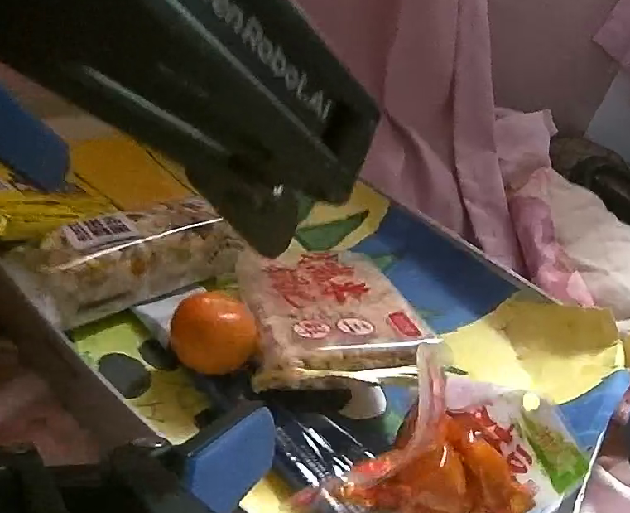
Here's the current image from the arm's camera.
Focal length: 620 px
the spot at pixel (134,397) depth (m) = 0.235
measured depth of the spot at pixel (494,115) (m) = 0.495
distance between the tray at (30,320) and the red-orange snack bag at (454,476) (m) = 0.165
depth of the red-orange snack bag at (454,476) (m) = 0.209
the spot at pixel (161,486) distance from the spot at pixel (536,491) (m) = 0.189
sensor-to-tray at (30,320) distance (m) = 0.212
